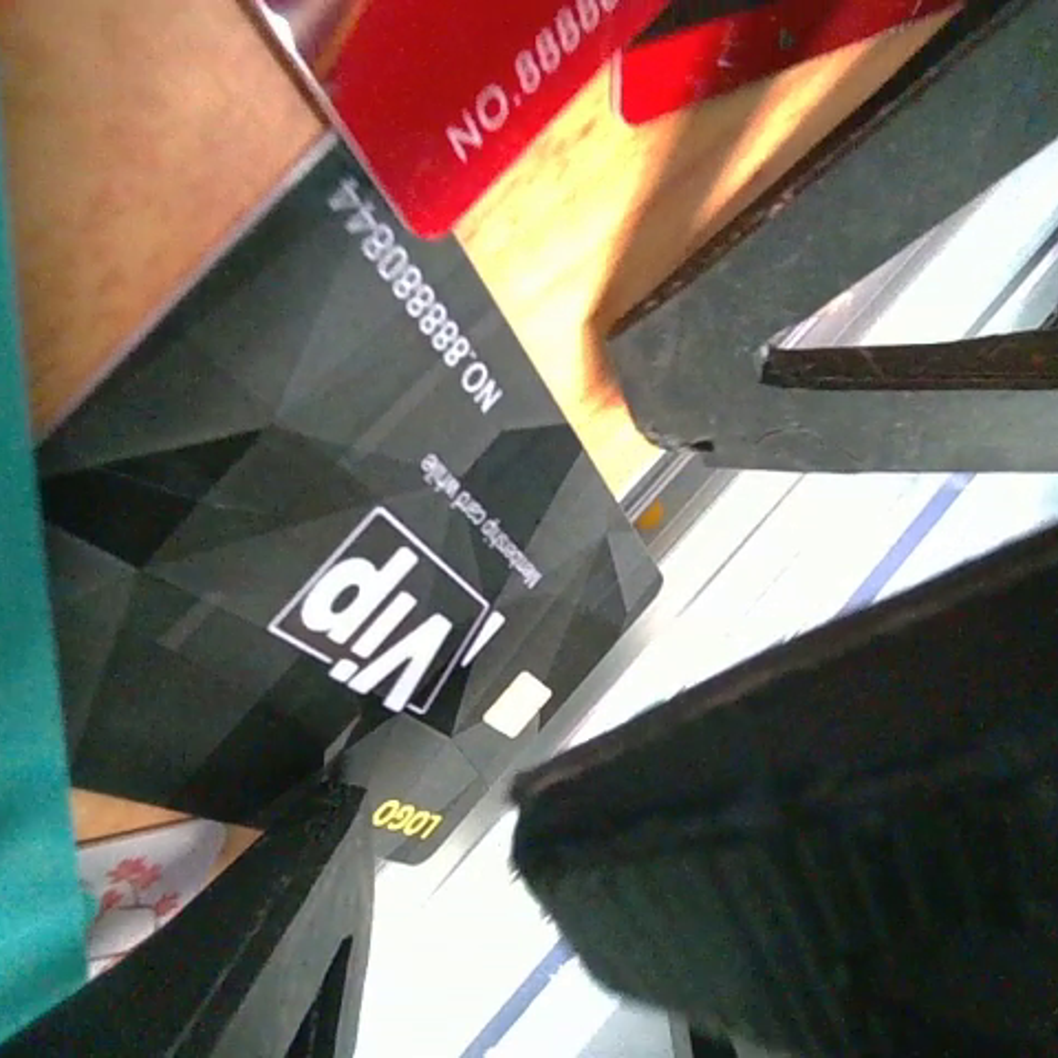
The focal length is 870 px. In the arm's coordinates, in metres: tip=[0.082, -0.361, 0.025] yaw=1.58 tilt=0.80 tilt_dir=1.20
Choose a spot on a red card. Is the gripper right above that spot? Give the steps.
Red card: pixel (437, 89)
Going straight down, the gripper lands at: (425, 737)
Offset right in the image: about 0.006 m
Offset up in the image: about 0.072 m
Image right, in the arm's axes = (cos(yaw), sin(yaw)) = (cos(1.58), sin(1.58)) = (-0.009, 1.000)
Image up, in the arm's axes = (-sin(yaw), cos(yaw)) = (-1.000, -0.009)
Move = offset right * image right + offset up * image up = 0.006 * (-0.009, 1.000) + 0.072 * (-1.000, -0.009) = (-0.072, 0.005) m
New position = tip + move = (0.082, -0.361) + (-0.072, 0.005) = (0.010, -0.356) m
Length of the move = sqrt((-0.072)^2 + 0.005^2) = 0.072 m
Lined up (within 0.02 m)? 0.072 >= 0.02, so no
